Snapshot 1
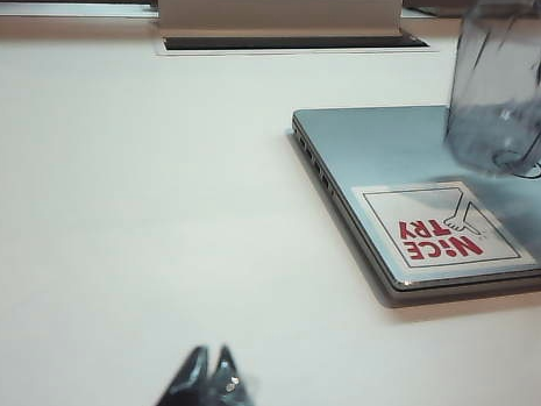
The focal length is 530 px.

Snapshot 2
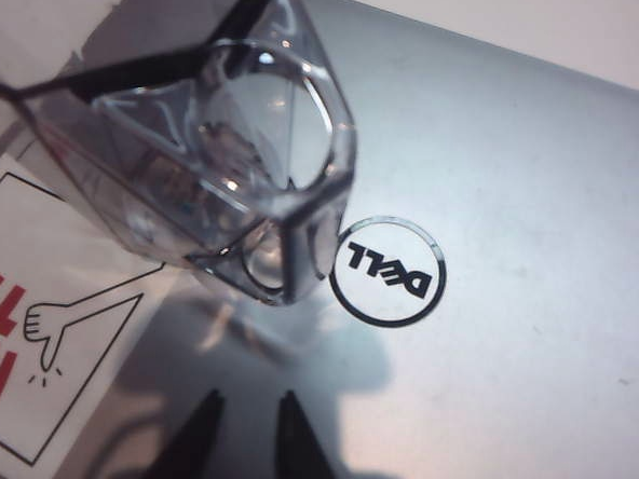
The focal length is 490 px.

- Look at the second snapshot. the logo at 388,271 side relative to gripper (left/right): Right.
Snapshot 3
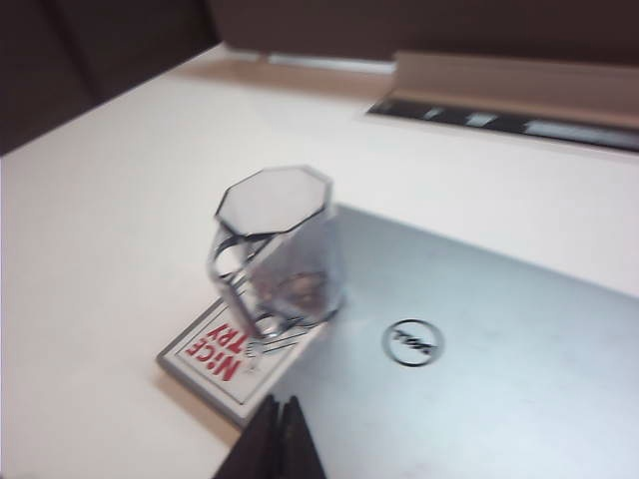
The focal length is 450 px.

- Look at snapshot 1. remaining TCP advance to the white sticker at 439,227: 0.226 metres.
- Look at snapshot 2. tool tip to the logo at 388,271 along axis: 0.074 metres.
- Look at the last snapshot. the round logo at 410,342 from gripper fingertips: 0.242 metres.
